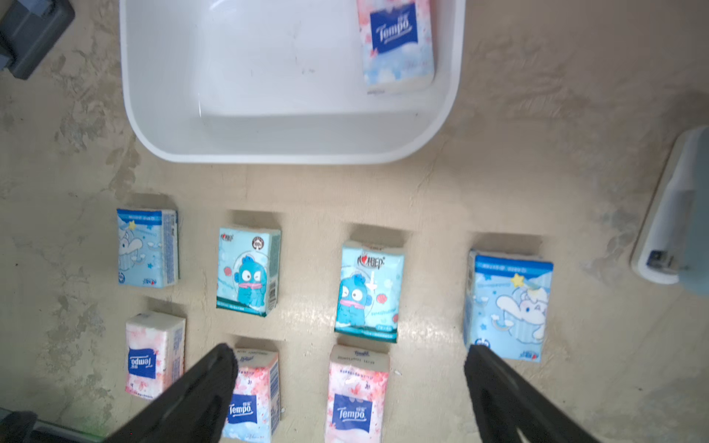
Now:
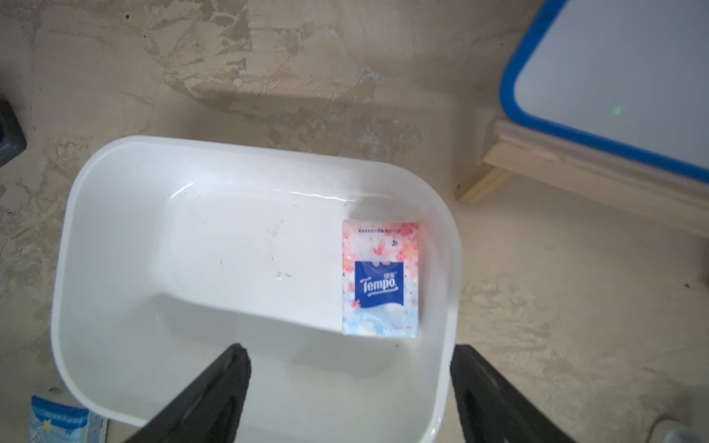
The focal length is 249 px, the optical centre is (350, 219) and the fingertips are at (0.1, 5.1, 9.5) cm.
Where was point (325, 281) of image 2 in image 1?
[345, 66]
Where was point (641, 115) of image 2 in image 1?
out of view
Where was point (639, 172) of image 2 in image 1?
out of view
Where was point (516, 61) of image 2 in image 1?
out of view
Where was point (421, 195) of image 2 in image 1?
out of view
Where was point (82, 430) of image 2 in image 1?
[159, 226]
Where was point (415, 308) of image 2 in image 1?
[429, 45]
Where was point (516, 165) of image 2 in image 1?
out of view
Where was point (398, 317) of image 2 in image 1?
[413, 55]
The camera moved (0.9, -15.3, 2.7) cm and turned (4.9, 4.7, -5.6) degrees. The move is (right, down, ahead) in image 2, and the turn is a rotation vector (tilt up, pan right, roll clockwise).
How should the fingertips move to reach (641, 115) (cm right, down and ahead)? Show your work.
Same point in image 1: out of view, so can't triangulate
Depth by eye ≈ 9.4 cm
Right of the camera ≈ 11.1 cm
Down from the camera ≈ -3.7 cm
From the fingertips = (right, down, depth) − fingertips = (11.1, -3.7, 9.4) − (0.1, 5.1, 9.5) = (11.0, -8.8, -0.1) cm
Between the fingers? no
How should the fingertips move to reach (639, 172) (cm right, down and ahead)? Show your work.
Same point in image 1: out of view, so can't triangulate
Depth by eye ≈ 10.4 cm
Right of the camera ≈ 12.1 cm
Down from the camera ≈ -1.8 cm
From the fingertips = (right, down, depth) − fingertips = (12.1, -1.8, 10.4) − (0.1, 5.1, 9.5) = (12.0, -6.9, 0.9) cm
Between the fingers? no
